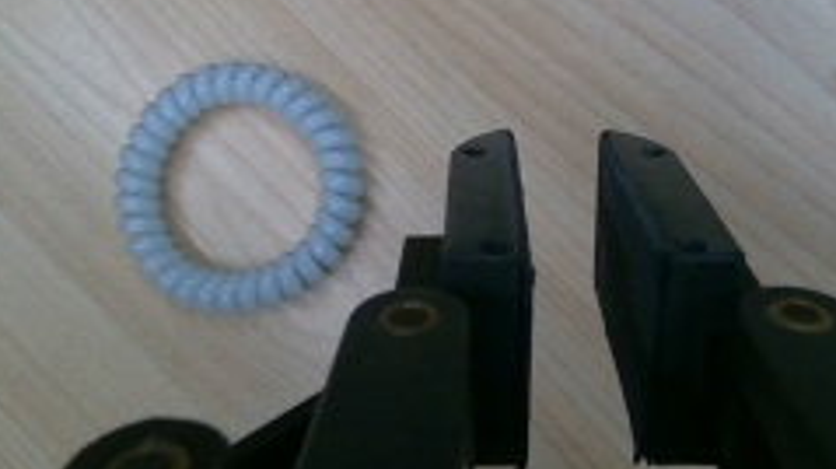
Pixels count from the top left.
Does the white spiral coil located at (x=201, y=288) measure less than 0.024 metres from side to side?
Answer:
nope
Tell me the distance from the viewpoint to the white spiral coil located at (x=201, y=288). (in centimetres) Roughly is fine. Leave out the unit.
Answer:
16
